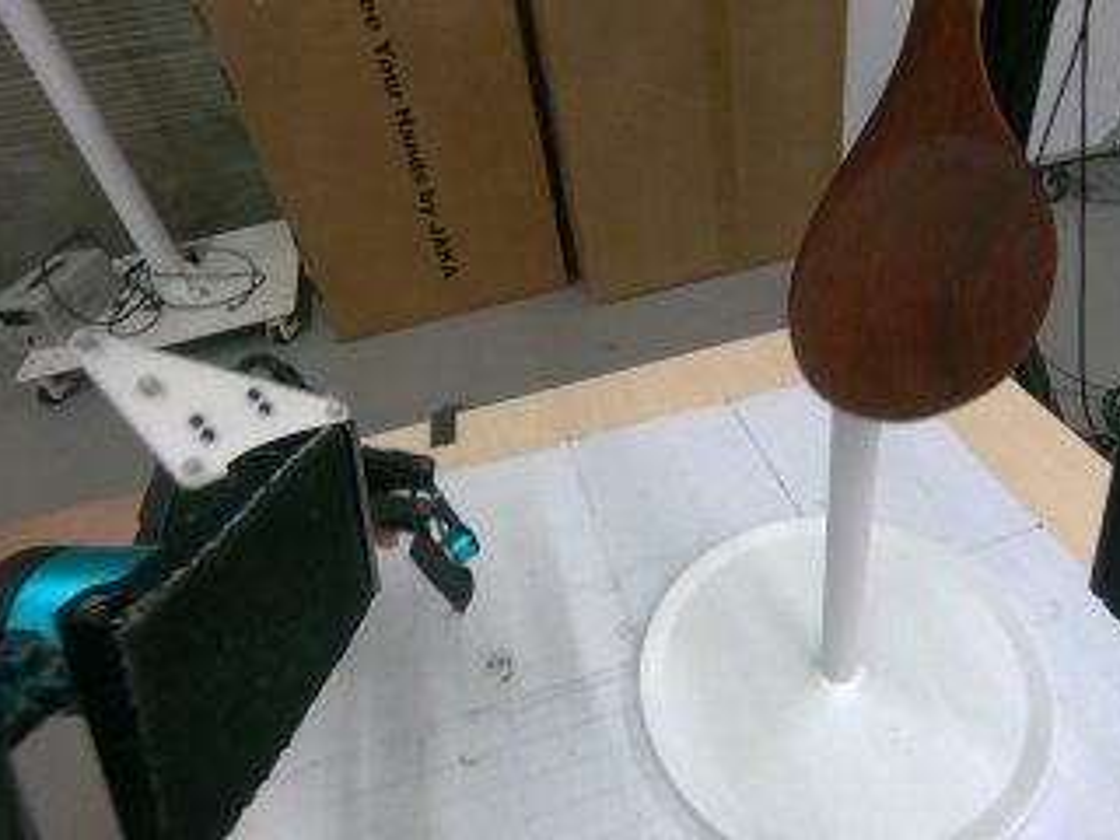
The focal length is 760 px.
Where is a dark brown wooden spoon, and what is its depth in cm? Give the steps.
Position in the image: (922, 288)
Edge pixels: (839, 172), (1051, 273)
Size in pixels = sqrt((1051 - 839)^2 + (273 - 172)^2) = 235 px
True size ≈ 6.2 cm
Distance from the camera = focal length * true size / size in pixels = 760 * 6.2 / 235 = 20.1 cm
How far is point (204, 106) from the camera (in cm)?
247.2
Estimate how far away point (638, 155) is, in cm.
177.4
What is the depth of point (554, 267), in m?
2.002
